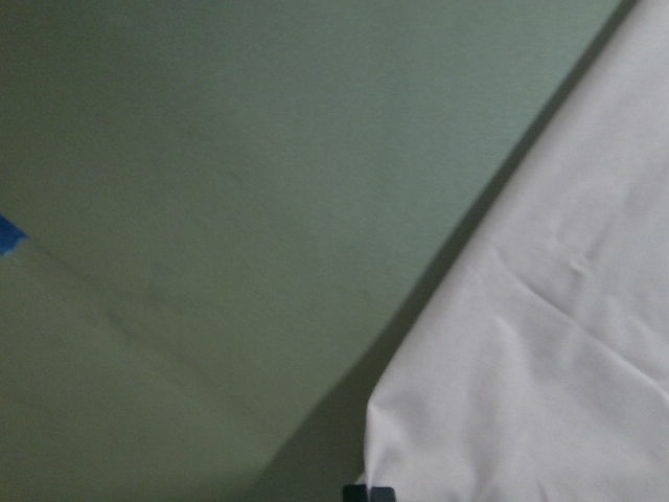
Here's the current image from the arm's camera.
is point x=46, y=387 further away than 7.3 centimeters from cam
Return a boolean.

true

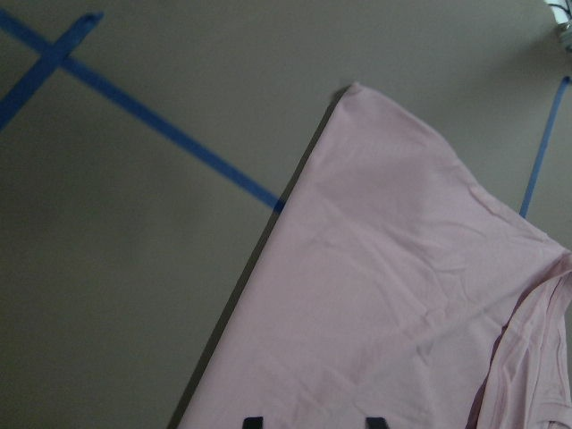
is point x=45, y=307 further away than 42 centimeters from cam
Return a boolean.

false

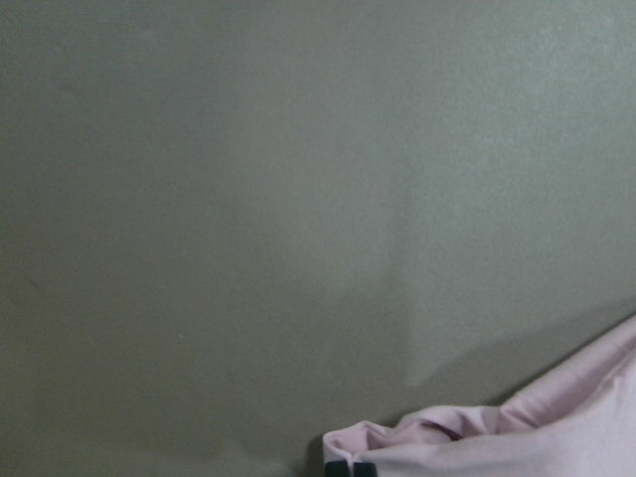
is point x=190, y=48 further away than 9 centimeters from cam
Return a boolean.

true

